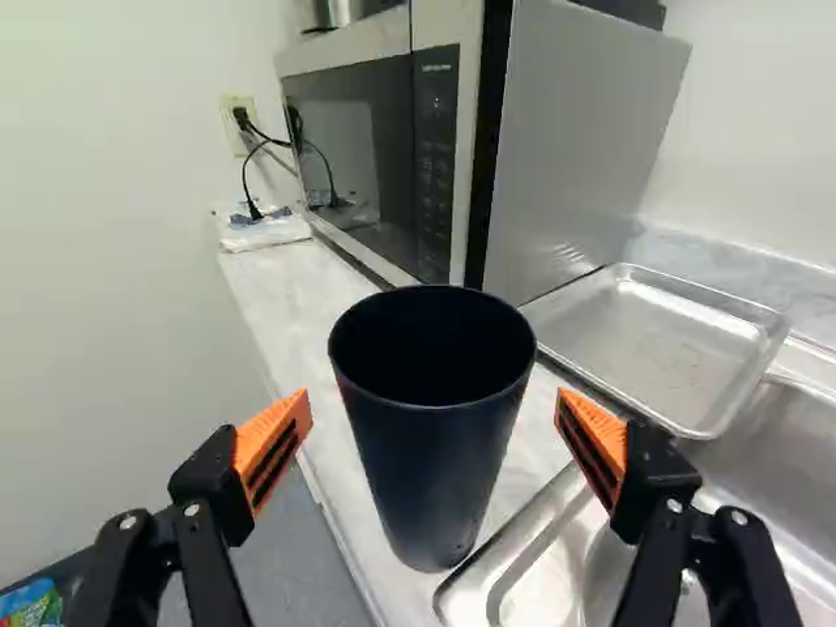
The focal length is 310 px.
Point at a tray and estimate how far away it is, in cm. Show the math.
Location: (681, 349)
Opposite edges: (575, 282), (753, 389)
Apparent span = sqrt((753 - 575)**2 + (389 - 282)**2) = 208 px
Actual span ~ 24.4 cm
Depth = focal length * actual span / apparent span = 310 * 24.4 / 208 = 36.4 cm
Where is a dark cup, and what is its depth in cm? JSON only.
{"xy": [434, 359], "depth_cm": 18.9}
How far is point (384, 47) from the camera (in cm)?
29.0
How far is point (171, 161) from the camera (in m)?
0.599
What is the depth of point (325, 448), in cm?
28.6
